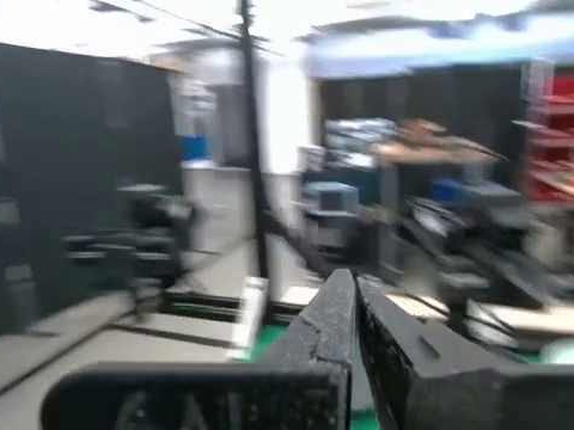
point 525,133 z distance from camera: 297.3 centimetres
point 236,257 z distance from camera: 333.3 centimetres
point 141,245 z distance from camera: 81.3 centimetres
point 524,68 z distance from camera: 294.2 centimetres
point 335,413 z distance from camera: 3.6 centimetres
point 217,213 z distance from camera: 464.8 centimetres
